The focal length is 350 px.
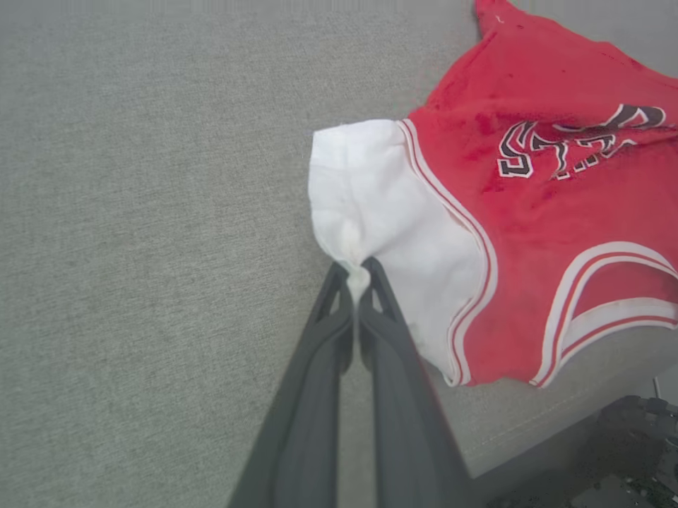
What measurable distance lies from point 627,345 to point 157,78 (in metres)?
0.41

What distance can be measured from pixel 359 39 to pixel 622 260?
0.28m

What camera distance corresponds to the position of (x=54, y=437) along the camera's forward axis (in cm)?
17.9

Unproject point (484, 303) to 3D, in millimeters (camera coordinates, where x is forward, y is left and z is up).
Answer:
(205, -89, -30)

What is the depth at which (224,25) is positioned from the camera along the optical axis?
295 mm

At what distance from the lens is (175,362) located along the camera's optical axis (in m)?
0.20

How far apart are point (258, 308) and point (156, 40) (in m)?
0.24

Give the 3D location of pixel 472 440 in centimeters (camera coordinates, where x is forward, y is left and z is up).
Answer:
(20.6, -8.1, -11.4)

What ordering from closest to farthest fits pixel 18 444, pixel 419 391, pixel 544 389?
pixel 419 391 → pixel 18 444 → pixel 544 389

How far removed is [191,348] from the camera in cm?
19.8

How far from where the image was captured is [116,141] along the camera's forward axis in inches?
9.32

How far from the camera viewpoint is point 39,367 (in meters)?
0.19

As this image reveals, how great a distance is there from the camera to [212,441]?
7.39 inches

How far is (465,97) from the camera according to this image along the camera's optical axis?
0.867 ft

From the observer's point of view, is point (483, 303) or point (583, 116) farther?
point (583, 116)

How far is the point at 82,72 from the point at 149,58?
48 millimetres

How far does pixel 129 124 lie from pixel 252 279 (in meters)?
0.14

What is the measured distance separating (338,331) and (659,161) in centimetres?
36.0

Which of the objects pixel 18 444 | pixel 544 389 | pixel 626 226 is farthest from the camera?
pixel 626 226

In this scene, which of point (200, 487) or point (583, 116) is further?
point (583, 116)

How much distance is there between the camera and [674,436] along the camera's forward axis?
0.40m

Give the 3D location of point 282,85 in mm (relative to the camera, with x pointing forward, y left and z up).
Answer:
(268, 43, 130)
